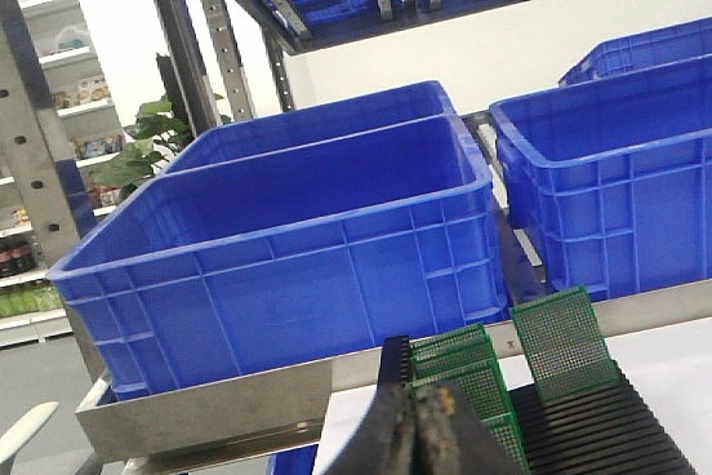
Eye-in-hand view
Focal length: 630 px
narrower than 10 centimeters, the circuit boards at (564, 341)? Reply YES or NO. YES
